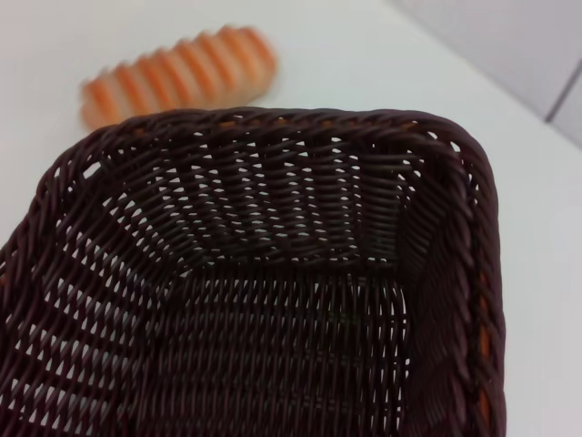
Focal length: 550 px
Question: Which is further off, pixel x=346, y=56 or pixel x=511, y=388?
Answer: Pixel x=346, y=56.

Question: What is the Euclidean distance between the basket near x=255, y=300 and pixel x=566, y=255? No need to be exact.
Answer: Approximately 212 millimeters.

Question: Work out which of pixel x=75, y=85 and pixel x=185, y=92 is closer to the camera.
Answer: Pixel x=185, y=92.

Question: which is nearer, pixel x=29, y=61 or the basket near x=255, y=300
Answer: The basket near x=255, y=300.

Question: How far is pixel x=281, y=352 from me, looking through this camera? No need to be exact.
Answer: Approximately 337 millimeters.

Question: Q: distance between pixel x=185, y=92 and pixel x=29, y=61? No need to be exact.
Answer: Approximately 184 millimeters.

